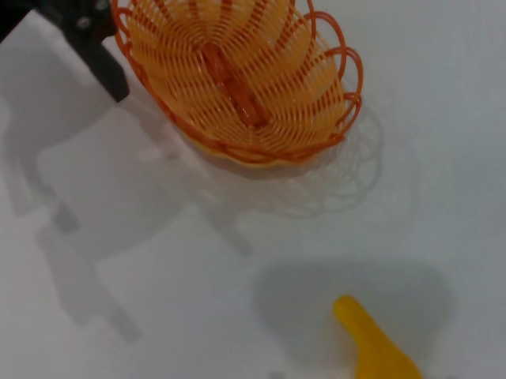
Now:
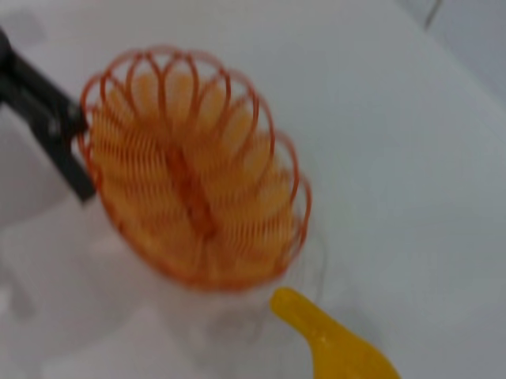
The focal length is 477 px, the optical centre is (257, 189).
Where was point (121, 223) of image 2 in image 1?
[170, 111]
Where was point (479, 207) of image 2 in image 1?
out of view
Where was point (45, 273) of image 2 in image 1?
[105, 177]
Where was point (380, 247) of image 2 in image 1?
[440, 119]
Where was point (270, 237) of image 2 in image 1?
[322, 115]
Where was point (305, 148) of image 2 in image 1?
[347, 32]
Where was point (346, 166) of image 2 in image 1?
[393, 45]
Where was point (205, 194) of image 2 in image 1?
[250, 86]
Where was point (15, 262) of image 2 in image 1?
[75, 170]
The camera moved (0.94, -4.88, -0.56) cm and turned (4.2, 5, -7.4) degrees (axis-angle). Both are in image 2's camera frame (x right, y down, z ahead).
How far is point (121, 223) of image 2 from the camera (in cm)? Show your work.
In image 1: (170, 111)
Lens distortion: small
Without the rotation = (170, 111) rotated by (-4.2, -5, 7.4) degrees = (136, 132)
Disparity in y = 132 - 223 = -91 px
Pixels from centre = 132 - 189 = -57 px
Depth = (focal length * move down - pixels from centre * move ahead) / disparity = (477 * (-4.88) - (-57) * (-0.56)) / (-91) = (-2327.76 - 31.92) / (-91) = -2359.68 / (-91) = 25.9 cm
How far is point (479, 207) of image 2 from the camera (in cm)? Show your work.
In image 1: out of view, so can't triangulate
Depth: about 36.8 cm
